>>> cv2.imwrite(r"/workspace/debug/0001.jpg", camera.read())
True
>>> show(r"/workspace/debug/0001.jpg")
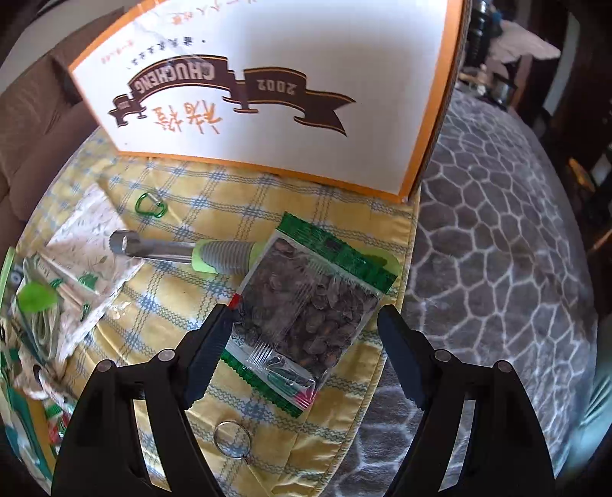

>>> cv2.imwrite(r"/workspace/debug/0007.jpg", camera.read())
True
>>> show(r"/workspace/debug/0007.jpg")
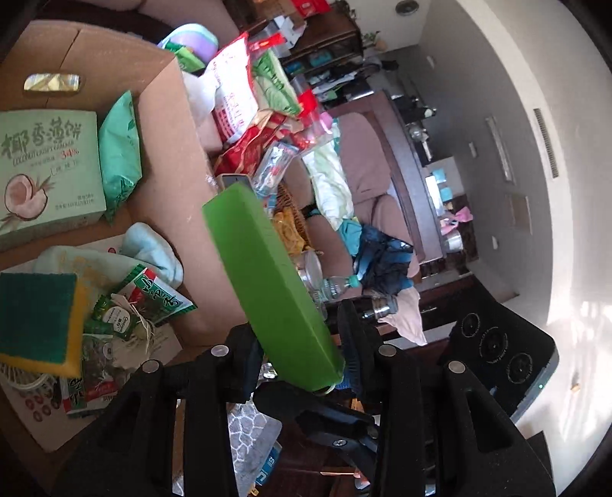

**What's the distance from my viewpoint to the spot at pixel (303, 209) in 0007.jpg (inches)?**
47.8

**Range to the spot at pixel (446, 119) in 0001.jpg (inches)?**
8.7

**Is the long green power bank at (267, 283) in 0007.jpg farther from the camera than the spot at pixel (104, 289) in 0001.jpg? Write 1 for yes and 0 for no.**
0

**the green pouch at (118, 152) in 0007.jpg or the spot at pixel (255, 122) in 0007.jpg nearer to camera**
green pouch at (118, 152) in 0007.jpg

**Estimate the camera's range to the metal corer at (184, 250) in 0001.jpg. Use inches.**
5.6

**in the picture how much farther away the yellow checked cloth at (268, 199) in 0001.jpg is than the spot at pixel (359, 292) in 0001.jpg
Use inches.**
2.0

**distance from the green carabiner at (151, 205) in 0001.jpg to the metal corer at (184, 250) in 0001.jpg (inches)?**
2.8

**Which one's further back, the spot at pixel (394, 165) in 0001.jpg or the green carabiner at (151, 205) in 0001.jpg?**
green carabiner at (151, 205) in 0001.jpg

